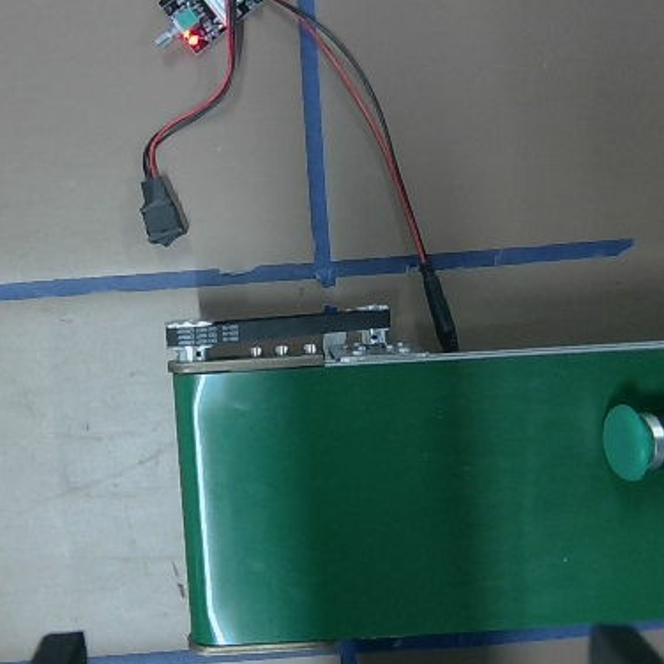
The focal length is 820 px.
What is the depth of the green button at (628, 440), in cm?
43.3
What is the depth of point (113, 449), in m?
0.505
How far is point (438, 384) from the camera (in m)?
0.425
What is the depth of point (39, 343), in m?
0.496
